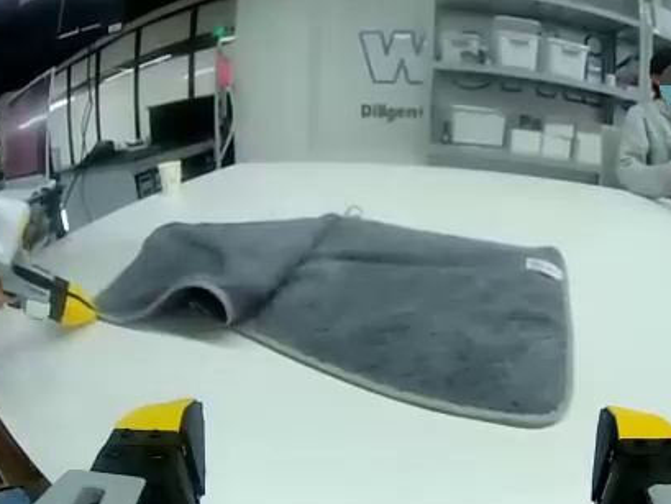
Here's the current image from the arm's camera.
camera depth of the surface at 332,7	2.4 m.
greater camera distance (the surface at 304,33, the surface at 537,224)	The surface at 304,33.
the surface at 374,77 observed depth	2.5 m.
